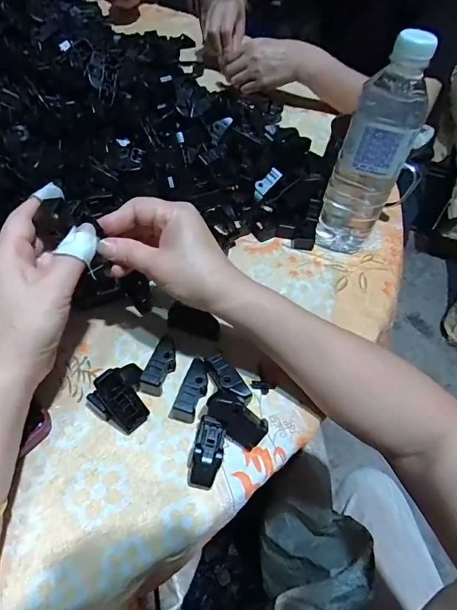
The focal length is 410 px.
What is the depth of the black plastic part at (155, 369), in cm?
34.4
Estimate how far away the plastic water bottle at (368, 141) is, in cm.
39.9
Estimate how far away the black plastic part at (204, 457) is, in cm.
30.6
